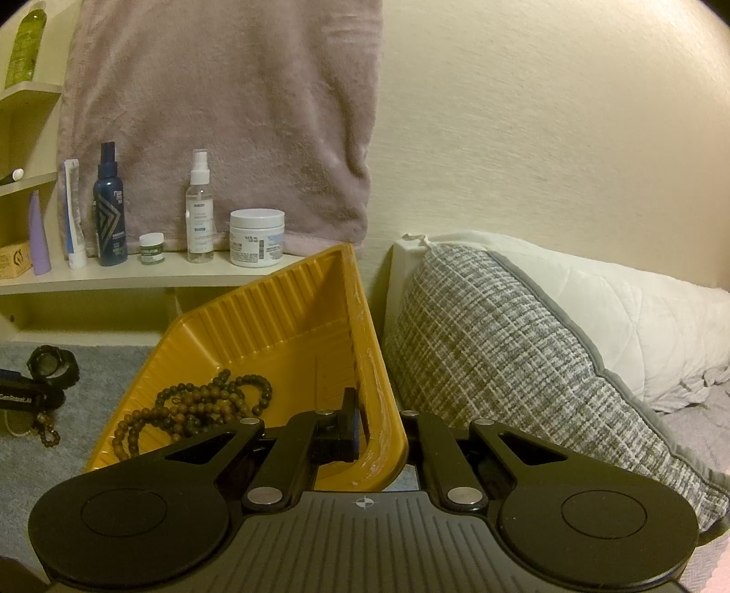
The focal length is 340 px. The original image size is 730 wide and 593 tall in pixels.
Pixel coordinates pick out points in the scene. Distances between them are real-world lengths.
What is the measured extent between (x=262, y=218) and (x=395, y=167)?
0.705 ft

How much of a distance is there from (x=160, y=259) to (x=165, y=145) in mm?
141

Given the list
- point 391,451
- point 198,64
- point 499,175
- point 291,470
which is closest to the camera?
point 291,470

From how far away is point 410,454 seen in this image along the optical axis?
92 millimetres

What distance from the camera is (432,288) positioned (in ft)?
1.08

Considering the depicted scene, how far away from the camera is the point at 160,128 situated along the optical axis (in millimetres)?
308

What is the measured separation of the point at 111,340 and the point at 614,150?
3.129 ft

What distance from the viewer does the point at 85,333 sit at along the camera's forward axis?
36.4 cm

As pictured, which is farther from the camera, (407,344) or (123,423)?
(407,344)

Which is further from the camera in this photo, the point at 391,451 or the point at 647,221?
the point at 647,221

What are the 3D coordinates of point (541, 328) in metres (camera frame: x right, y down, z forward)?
(0.141, 0.011, 0.247)

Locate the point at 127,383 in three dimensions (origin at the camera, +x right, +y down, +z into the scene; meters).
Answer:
(-0.251, 0.072, 0.290)

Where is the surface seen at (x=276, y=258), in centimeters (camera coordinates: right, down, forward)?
(-10.1, -6.4, 37.2)

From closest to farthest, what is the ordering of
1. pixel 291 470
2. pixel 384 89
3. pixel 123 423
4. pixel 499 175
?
pixel 291 470 → pixel 123 423 → pixel 384 89 → pixel 499 175

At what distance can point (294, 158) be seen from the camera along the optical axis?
36.8cm

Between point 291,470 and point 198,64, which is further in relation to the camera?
point 198,64

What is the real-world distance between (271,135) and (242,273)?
0.17m

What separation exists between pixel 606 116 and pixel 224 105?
2.245ft

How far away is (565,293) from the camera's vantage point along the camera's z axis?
1.279ft

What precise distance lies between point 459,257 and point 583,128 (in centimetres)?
46.0

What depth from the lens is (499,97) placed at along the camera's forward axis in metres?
0.42

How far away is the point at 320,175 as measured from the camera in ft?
1.26

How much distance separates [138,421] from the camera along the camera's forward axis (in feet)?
0.56
